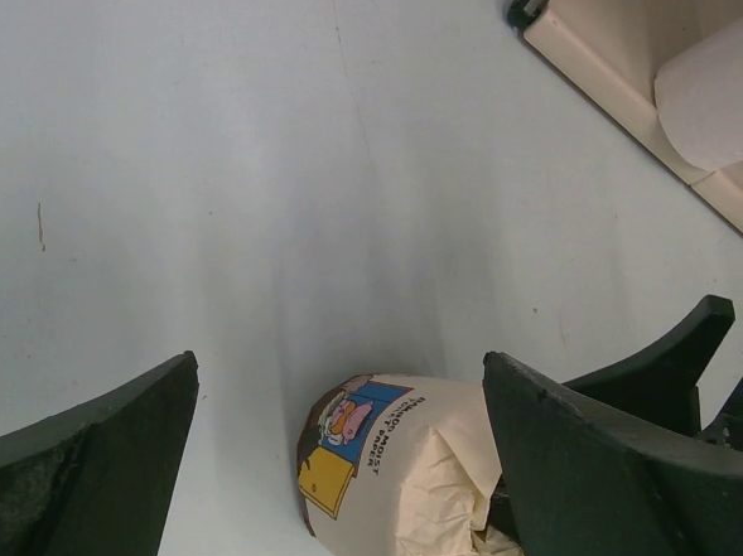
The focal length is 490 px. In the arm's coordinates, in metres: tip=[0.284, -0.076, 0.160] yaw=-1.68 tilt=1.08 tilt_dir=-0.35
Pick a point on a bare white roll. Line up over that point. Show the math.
Bare white roll: at (699, 85)
Where the gripper would land: (238, 369)
Offset right in the picture ≈ 0.362 m
Offset up in the picture ≈ 0.230 m
Picture right, in the arm's axes = (cos(yaw), sin(yaw)) = (cos(-1.68), sin(-1.68)) = (-0.109, -0.994)
Picture up, in the arm's axes = (-sin(yaw), cos(yaw)) = (0.994, -0.109)
Move = offset right × picture right + offset up × picture up = 0.362 × (-0.109, -0.994) + 0.230 × (0.994, -0.109) = (0.189, -0.385) m
New position = tip + move = (0.284, -0.076) + (0.189, -0.385) = (0.473, -0.461) m
Distance to move = √(0.189² + (-0.385)²) = 0.429 m
Already lined up (within 0.02 m)? 0.429 ≥ 0.02, so no
